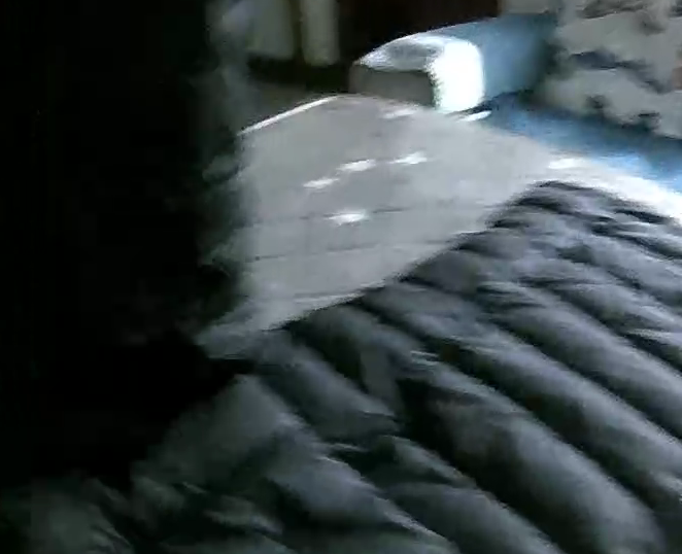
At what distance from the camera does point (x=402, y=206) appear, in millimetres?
about 502 millimetres
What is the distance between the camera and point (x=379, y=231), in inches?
about 18.6 inches
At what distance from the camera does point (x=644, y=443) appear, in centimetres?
about 24.5 centimetres
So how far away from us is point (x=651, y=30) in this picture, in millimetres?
about 1397 millimetres
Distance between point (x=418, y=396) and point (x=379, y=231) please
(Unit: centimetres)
about 21.8 centimetres
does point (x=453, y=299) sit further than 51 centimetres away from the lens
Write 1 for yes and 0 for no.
0
